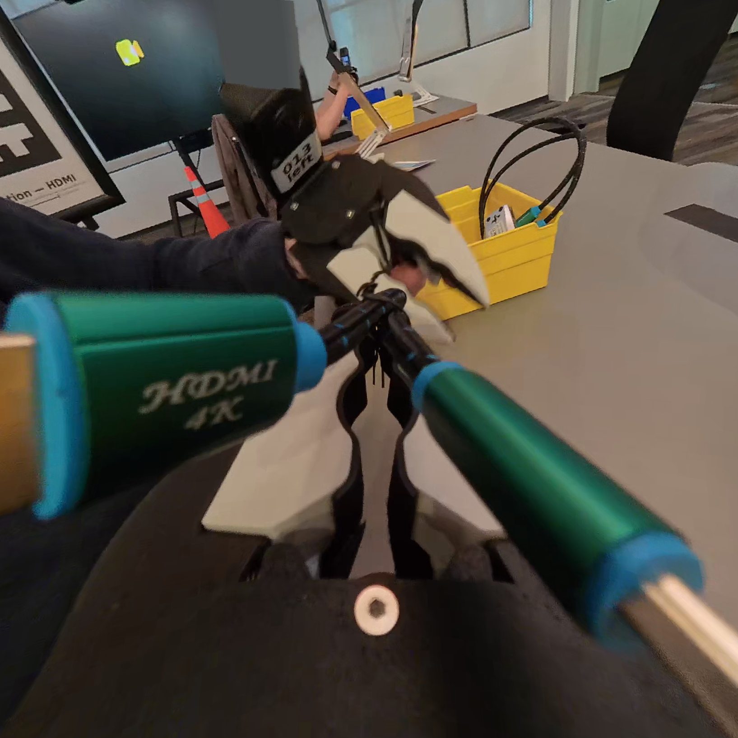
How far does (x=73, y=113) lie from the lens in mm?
2993

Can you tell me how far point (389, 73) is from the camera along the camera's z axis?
4.22 m

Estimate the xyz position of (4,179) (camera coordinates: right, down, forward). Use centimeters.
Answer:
(-57.5, -30.0, 57.9)

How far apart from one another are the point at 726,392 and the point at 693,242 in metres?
0.28

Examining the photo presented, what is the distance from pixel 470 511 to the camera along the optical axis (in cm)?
6.7

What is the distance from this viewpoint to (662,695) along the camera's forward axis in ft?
0.14

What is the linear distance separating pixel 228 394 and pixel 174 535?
0.097ft

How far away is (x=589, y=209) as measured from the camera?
632 millimetres

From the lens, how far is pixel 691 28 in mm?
853

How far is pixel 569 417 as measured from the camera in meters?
0.34

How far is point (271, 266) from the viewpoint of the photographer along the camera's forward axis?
337 millimetres

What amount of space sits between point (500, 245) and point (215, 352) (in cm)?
45.0

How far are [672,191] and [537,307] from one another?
1.269 feet

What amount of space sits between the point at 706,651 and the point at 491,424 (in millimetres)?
31

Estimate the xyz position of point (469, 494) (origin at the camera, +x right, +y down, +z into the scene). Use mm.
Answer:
(20, 24, 71)

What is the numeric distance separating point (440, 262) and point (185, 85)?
3.85m

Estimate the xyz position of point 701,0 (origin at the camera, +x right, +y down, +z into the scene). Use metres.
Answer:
(0.799, -0.885, 0.836)

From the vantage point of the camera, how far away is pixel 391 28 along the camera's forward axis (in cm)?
396.2

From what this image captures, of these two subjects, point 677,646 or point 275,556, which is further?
point 275,556
